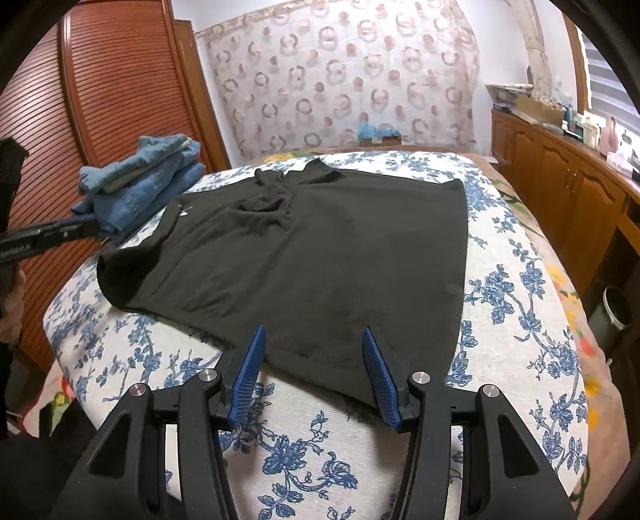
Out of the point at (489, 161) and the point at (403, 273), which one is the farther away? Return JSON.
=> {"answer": "point at (489, 161)"}
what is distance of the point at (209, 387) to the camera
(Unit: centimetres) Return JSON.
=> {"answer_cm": 6.9}
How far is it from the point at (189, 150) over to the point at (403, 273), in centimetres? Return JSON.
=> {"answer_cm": 50.9}
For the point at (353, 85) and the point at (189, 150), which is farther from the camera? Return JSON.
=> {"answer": "point at (353, 85)"}
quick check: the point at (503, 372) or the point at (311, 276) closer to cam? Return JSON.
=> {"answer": "point at (503, 372)"}
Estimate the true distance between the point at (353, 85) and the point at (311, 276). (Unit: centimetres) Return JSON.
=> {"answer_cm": 206.2}
